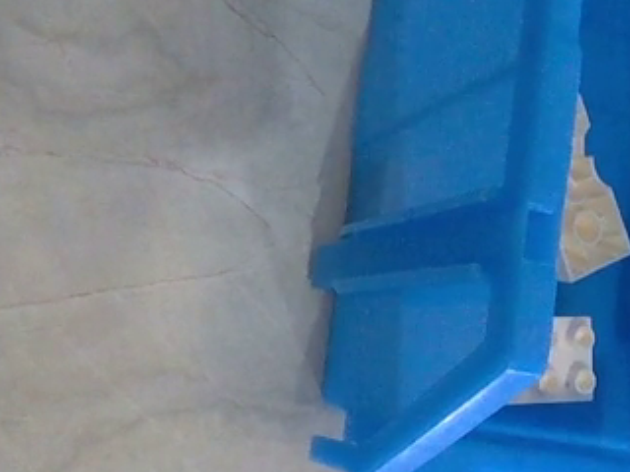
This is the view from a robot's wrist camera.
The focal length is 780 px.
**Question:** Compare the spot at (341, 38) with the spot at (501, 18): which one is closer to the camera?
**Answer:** The spot at (501, 18)

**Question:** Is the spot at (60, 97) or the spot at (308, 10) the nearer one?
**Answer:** The spot at (60, 97)

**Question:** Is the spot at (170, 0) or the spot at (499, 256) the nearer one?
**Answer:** The spot at (499, 256)

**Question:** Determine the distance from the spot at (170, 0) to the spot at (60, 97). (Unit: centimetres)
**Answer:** 5.3 cm

